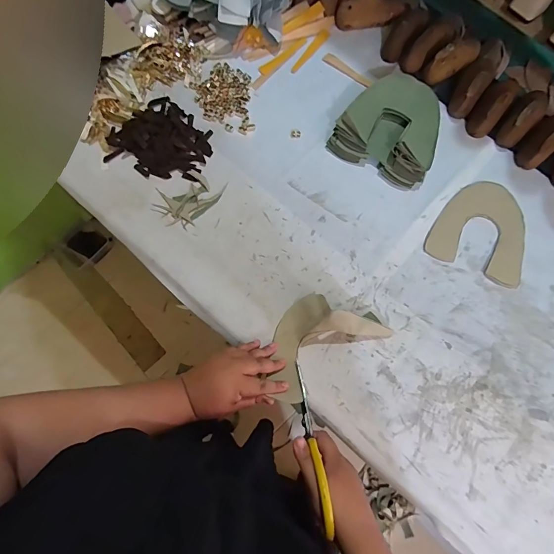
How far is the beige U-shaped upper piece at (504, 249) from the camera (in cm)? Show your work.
Opposite edges: (425, 237), (521, 275)
True size ~ 17.1 cm
Size in the image = sqrt((521 - 425)**2 + (275 - 237)**2) = 103 px
Focal length ~ 360 px
Depth = focal length * true size / size in the image = 360 * 17.1 / 103 = 59.8 cm
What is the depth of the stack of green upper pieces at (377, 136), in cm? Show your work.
Opposite edges: (406, 74), (359, 165)
True size ~ 17.6 cm
Size in the image = sqrt((406 - 359)**2 + (165 - 74)**2) = 102 px
Depth = focal length * true size / size in the image = 360 * 17.6 / 102 = 62.1 cm
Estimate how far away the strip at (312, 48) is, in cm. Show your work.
Opposite edges: (328, 30), (290, 70)
True size ~ 10.5 cm
Size in the image = sqrt((328 - 290)**2 + (70 - 30)**2) = 55 px
Depth = focal length * true size / size in the image = 360 * 10.5 / 55 = 68.7 cm
